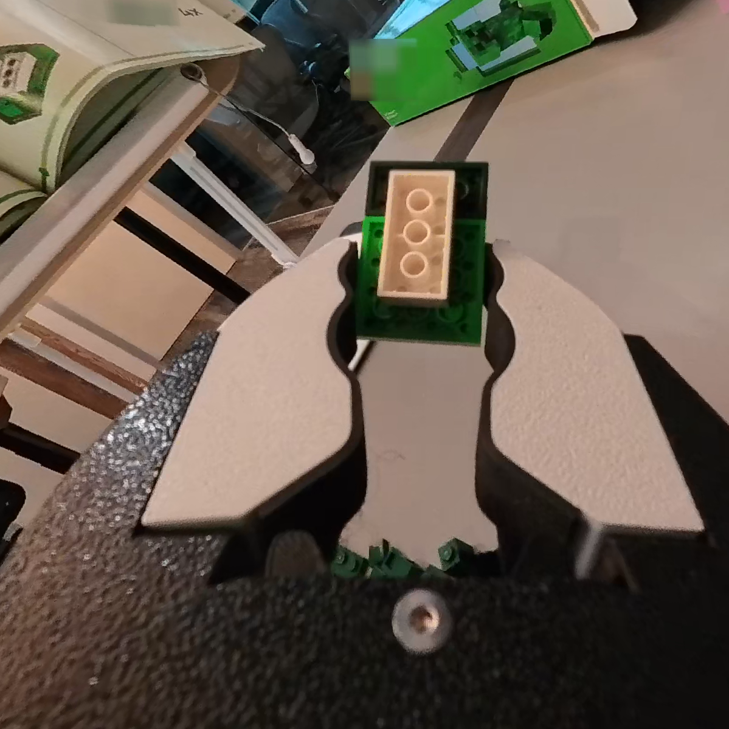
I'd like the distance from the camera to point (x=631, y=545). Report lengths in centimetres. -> 6.2
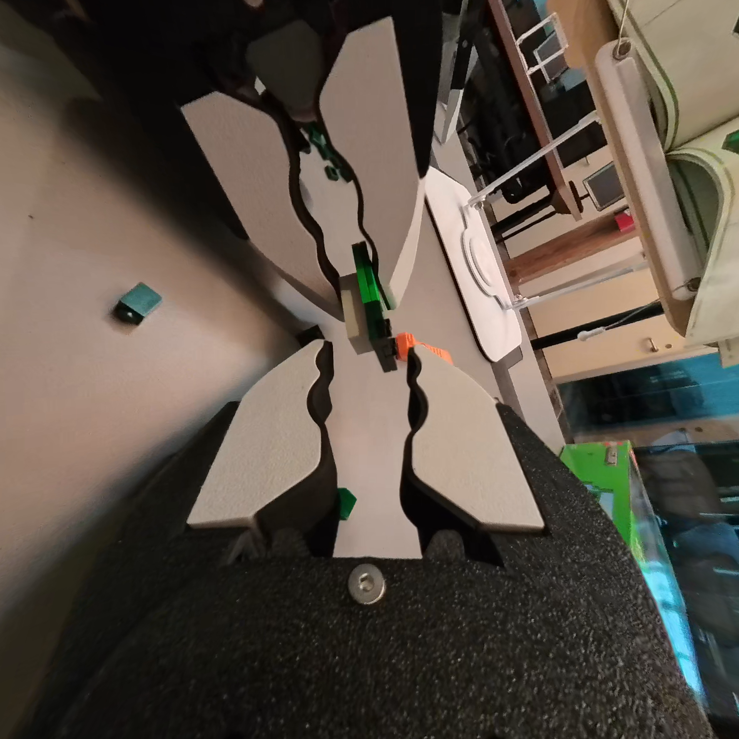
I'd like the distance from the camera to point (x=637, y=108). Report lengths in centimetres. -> 23.8
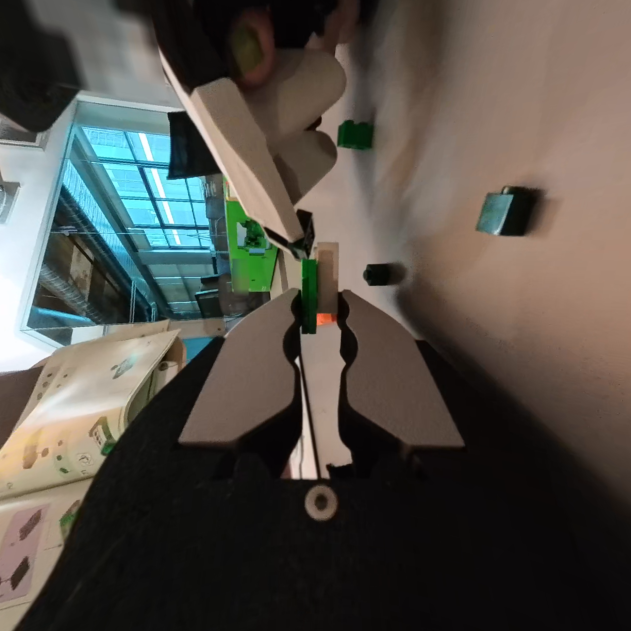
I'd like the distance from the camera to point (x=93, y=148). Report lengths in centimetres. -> 390.6
